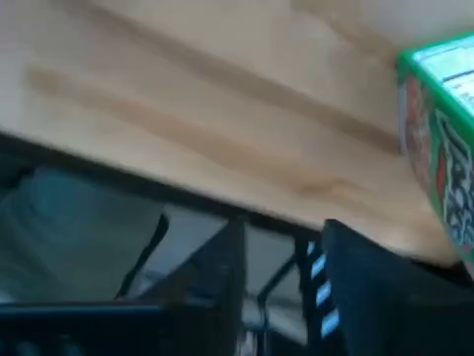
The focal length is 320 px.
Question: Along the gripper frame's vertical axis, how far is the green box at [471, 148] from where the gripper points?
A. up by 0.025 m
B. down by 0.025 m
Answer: A

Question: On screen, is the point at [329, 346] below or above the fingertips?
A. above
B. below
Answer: B

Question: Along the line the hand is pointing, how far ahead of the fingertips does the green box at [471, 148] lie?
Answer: 0.016 m

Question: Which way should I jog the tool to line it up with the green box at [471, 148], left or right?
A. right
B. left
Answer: A

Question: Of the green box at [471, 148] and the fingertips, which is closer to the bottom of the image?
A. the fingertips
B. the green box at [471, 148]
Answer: A

